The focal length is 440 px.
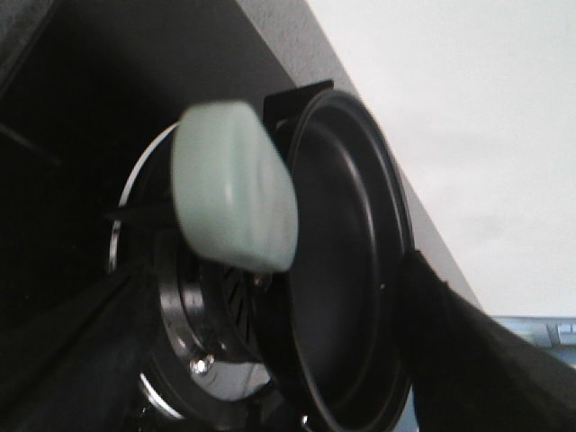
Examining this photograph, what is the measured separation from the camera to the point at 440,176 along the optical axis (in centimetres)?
62.6

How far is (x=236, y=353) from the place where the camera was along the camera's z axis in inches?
8.47

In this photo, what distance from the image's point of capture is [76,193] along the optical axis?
183 millimetres

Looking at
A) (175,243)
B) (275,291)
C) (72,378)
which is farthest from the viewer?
(175,243)

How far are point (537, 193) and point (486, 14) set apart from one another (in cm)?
33.1

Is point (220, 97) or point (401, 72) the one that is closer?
point (220, 97)

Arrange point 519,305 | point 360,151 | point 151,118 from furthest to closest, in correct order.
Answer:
point 519,305 → point 360,151 → point 151,118

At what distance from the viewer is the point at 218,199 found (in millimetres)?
79

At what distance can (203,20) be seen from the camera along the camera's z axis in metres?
0.273

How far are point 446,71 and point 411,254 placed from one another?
39.3 centimetres

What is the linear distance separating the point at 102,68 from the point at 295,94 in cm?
11.6

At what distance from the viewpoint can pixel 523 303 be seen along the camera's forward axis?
1041 millimetres

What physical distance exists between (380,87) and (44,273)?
0.404 metres

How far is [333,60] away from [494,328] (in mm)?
405

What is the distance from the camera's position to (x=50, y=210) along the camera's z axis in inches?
6.81

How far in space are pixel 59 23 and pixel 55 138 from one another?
0.050 m

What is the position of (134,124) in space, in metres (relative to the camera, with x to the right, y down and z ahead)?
(-0.074, -0.034, 0.214)

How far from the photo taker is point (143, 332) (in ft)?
0.324

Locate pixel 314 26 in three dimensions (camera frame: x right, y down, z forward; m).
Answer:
(0.024, -0.161, 0.421)

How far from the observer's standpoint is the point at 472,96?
0.476 metres

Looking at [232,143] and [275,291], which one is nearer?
[232,143]

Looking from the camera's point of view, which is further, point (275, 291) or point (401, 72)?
point (401, 72)

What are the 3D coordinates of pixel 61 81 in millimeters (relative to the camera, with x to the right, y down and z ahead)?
(-94, -48, 185)
